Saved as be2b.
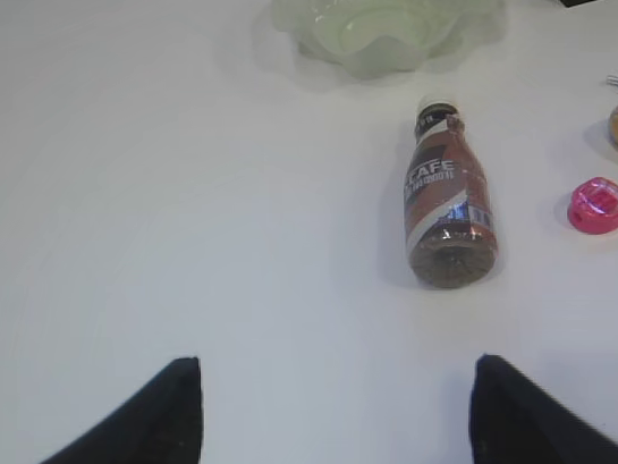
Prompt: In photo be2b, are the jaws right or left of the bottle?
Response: left

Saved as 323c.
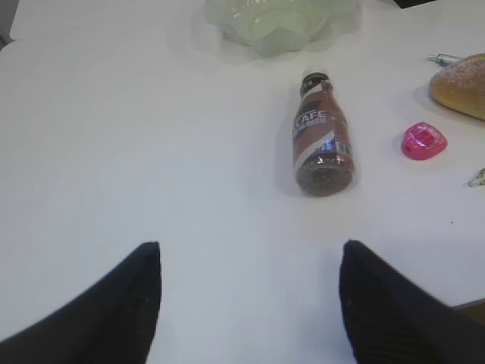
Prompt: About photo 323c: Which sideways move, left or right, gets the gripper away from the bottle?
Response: left

